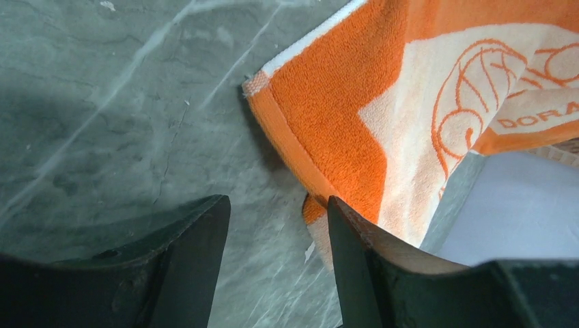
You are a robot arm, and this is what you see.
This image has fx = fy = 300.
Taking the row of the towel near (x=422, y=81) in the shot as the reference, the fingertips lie below it.
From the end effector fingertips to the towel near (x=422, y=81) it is 0.185 meters.
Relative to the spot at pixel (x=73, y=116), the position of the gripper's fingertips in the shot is lower.
